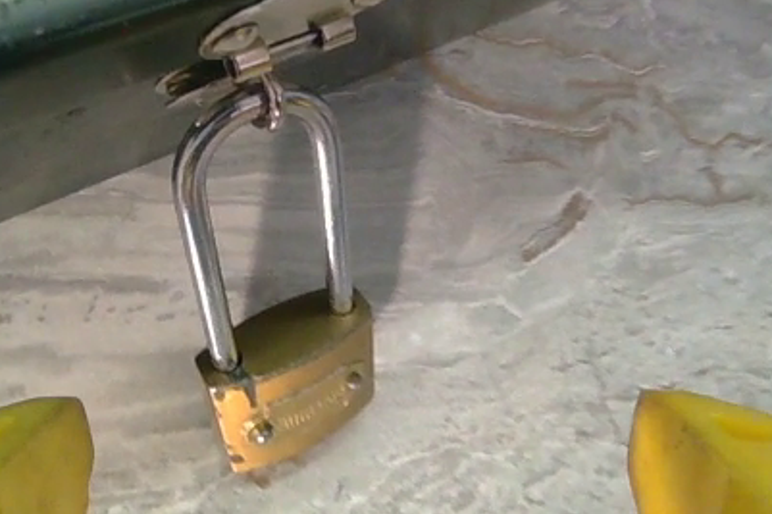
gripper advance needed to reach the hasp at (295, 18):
10 millimetres
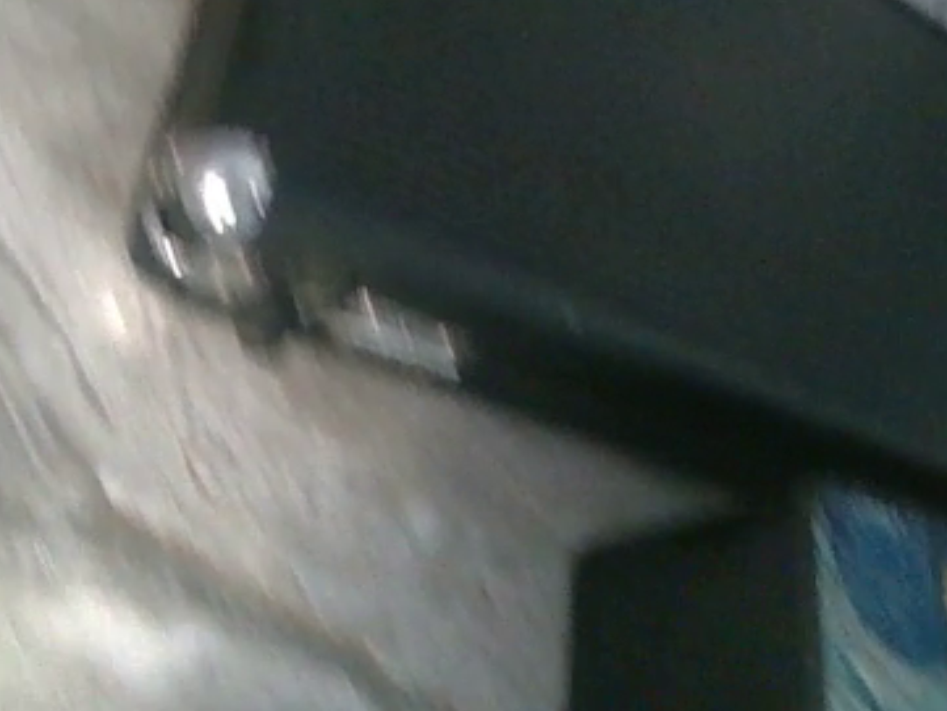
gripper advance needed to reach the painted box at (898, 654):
90 millimetres
